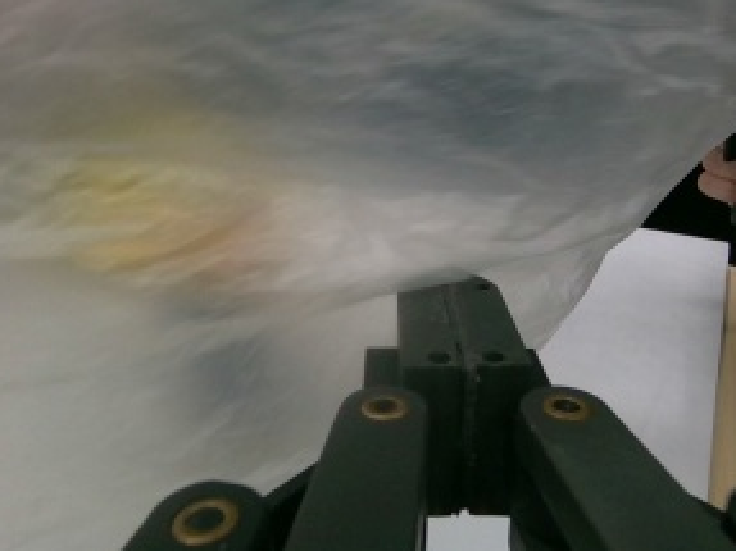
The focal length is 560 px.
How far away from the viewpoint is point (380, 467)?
6.1 centimetres

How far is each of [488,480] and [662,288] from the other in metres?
0.412

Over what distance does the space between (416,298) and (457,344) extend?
0.087 ft

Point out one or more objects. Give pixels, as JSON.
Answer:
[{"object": "bag", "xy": [360, 129]}]

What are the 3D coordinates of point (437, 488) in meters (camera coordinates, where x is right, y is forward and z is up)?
(0.010, 0.080, -0.031)

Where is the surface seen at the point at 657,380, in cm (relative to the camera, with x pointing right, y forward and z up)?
(18.1, 33.8, -6.6)

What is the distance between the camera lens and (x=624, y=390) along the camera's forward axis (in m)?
0.331

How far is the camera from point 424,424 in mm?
69

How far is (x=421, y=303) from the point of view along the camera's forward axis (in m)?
0.111

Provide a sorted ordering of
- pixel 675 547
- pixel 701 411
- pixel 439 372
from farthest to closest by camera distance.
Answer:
1. pixel 701 411
2. pixel 439 372
3. pixel 675 547

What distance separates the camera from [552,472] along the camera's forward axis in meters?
0.061

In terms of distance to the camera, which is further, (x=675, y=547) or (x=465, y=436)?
(x=465, y=436)

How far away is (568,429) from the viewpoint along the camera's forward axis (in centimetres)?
6.7

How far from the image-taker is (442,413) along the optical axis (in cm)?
8.1

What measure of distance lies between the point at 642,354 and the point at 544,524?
33.4cm

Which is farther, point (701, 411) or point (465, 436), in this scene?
point (701, 411)

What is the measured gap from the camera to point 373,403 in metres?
0.074
